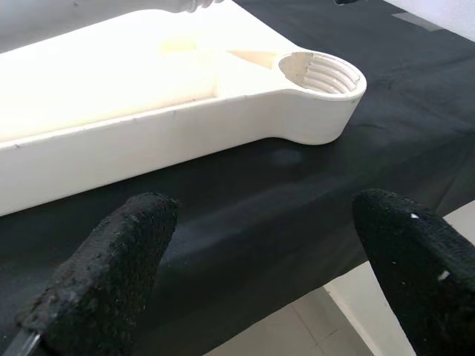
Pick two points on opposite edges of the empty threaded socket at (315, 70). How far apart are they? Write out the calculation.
True size ≈ 5.1 cm
Endpoints: (280, 60), (358, 84)
Size in the image = sqrt((358 - 280)^2 + (84 - 60)^2) = 82 px
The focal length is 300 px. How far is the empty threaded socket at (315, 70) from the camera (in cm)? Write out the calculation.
Depth = focal length * true size / size in the image = 300 * 5.1 / 82 = 18.7 cm
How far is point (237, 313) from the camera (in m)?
0.18
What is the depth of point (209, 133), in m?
0.16
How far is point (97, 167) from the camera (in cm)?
14.1
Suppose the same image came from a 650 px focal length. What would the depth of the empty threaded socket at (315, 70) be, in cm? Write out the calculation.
Depth = focal length * true size / size in the image = 650 * 5.1 / 82 = 40.4 cm
